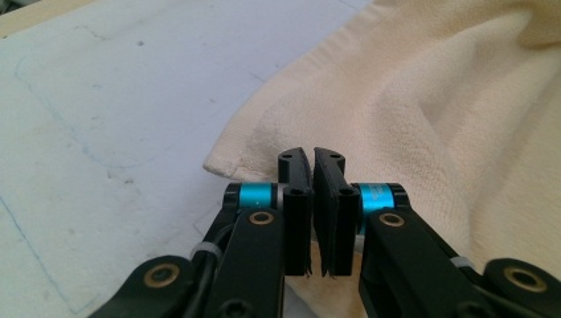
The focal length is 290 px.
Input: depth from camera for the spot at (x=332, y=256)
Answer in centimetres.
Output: 8.3 centimetres.
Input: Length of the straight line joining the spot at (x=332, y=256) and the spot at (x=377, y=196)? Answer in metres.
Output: 0.022 metres.
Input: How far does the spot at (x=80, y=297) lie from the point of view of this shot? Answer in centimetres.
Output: 14.9 centimetres.
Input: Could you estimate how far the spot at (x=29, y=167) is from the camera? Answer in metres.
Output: 0.189 metres.
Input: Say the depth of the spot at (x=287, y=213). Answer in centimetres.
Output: 8.1 centimetres.
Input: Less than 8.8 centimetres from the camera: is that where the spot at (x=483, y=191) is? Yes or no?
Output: No.
